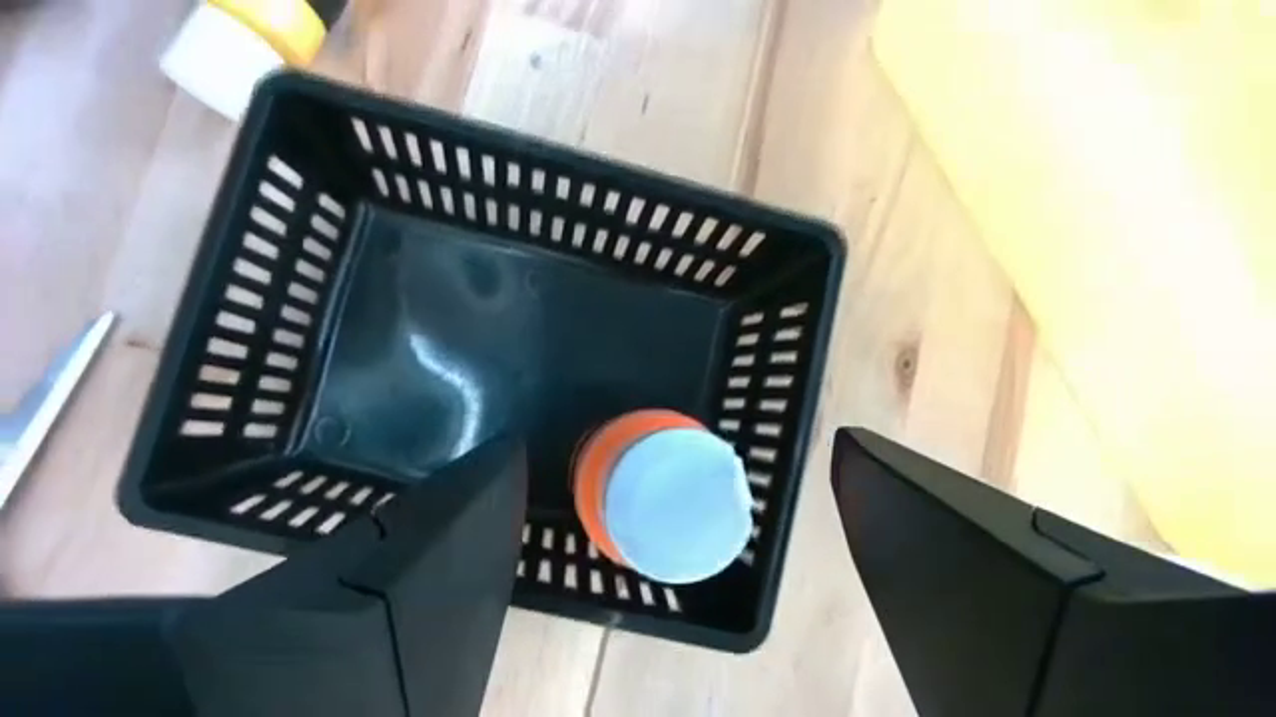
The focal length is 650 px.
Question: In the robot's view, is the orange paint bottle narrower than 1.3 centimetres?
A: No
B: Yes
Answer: A

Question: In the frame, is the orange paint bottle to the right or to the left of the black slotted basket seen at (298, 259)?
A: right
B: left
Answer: A

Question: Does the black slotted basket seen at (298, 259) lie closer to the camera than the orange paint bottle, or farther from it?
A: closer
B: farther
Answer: B

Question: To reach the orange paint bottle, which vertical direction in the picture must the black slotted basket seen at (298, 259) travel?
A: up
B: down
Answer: B

